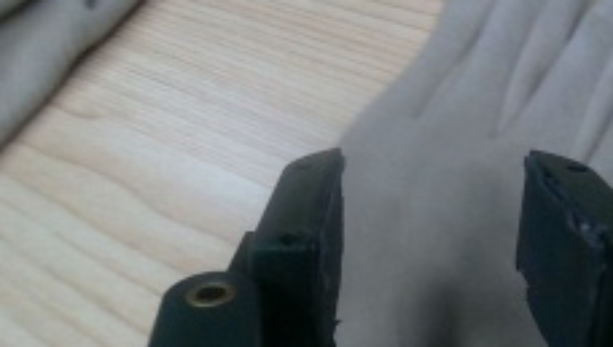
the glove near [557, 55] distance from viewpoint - 6.7 in
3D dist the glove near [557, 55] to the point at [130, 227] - 5.3 in
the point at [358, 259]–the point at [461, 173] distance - 1.5 in
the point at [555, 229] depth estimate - 3.3 in
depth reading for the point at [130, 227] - 6.6 in
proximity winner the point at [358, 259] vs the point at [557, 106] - The point at [358, 259]
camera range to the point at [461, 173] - 5.9 in
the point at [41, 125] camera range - 7.5 in
